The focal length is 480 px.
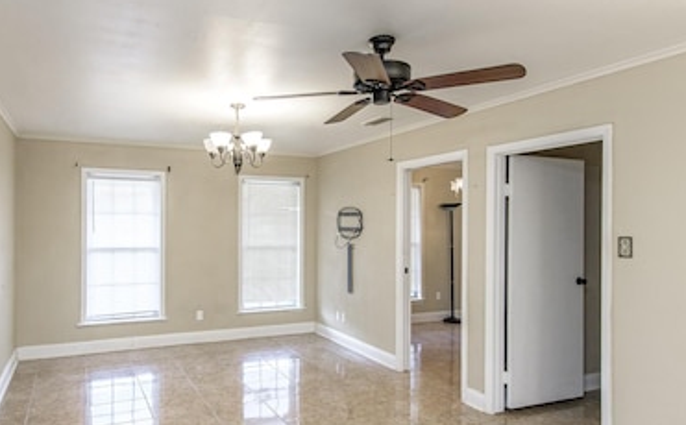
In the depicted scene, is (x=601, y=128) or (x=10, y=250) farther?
(x=10, y=250)

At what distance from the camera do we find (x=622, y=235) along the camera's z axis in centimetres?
327

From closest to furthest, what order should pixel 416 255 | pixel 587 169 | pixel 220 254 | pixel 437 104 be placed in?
pixel 437 104 < pixel 587 169 < pixel 220 254 < pixel 416 255

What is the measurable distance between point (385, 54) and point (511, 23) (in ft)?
2.09

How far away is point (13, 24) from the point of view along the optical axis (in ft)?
7.91

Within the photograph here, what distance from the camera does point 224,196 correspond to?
620cm

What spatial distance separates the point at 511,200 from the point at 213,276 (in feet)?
12.2

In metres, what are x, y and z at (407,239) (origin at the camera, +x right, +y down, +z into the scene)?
(0.64, 0.31, 5.23)

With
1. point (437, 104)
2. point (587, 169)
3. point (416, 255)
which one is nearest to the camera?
point (437, 104)

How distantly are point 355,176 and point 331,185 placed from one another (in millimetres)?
598

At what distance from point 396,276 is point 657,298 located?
102 inches

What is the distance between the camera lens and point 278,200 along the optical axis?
21.9 feet

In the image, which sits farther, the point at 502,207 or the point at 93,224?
the point at 93,224

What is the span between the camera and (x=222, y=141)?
382cm

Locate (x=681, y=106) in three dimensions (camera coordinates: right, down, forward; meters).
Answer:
(1.84, -0.56, 3.06)

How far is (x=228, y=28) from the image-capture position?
8.44 ft

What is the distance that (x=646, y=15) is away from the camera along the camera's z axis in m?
2.69

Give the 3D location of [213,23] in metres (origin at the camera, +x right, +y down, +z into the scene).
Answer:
(-0.68, -0.95, 2.50)

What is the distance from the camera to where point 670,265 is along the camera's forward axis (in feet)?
9.96

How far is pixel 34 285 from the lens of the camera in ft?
16.3

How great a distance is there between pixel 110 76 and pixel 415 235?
19.0 feet

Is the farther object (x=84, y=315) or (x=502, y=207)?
(x=84, y=315)

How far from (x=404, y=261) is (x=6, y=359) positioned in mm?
4153
